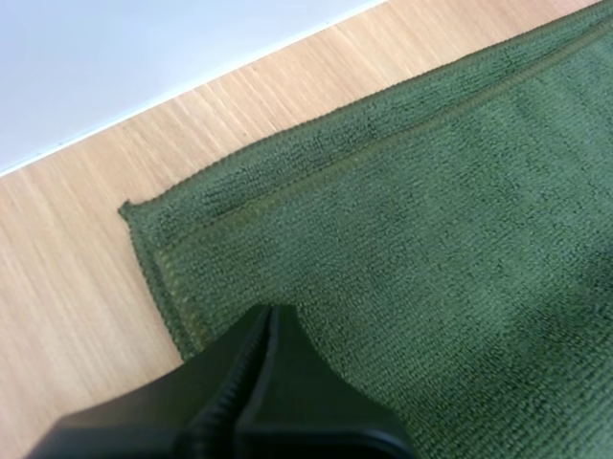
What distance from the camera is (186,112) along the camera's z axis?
0.453 feet

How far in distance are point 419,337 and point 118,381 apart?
9.9cm

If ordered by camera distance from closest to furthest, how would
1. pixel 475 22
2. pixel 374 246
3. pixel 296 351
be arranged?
1. pixel 296 351
2. pixel 374 246
3. pixel 475 22

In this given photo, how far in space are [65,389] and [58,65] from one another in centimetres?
11.0

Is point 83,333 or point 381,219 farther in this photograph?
point 381,219

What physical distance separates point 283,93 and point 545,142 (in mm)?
115

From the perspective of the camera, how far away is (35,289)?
11.6cm

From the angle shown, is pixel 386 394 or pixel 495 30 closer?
pixel 386 394

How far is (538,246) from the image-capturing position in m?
0.150

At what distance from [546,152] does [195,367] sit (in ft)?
0.533

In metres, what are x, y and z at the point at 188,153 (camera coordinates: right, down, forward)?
(-0.045, -0.027, 0.135)

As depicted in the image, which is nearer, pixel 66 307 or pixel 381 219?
pixel 66 307

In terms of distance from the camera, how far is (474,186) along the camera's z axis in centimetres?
15.2

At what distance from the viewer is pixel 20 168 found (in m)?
0.123

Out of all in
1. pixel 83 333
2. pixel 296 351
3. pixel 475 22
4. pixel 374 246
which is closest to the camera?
pixel 296 351

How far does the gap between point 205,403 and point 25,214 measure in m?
0.102

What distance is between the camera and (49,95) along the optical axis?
129mm

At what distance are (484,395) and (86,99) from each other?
0.174 metres

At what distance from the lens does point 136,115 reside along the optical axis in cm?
13.5

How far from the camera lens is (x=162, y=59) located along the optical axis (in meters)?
0.139

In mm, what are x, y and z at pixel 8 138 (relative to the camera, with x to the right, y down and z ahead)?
(-101, -30, 123)

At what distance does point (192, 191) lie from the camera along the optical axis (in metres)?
0.132

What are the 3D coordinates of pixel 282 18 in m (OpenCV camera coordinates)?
(-0.013, -0.085, 0.151)
